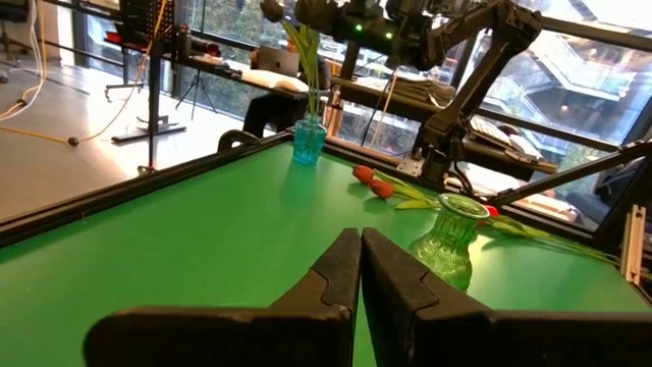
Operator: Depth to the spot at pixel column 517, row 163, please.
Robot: 1073 millimeters from the camera.
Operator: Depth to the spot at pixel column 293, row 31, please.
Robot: 602 millimeters from the camera.
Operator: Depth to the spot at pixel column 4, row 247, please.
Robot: 319 millimeters from the camera.
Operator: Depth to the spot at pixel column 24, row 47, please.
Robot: 3839 millimeters from the camera.
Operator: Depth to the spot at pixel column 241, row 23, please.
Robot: 3572 millimeters from the camera.
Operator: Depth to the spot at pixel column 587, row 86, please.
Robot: 2936 millimeters from the camera.
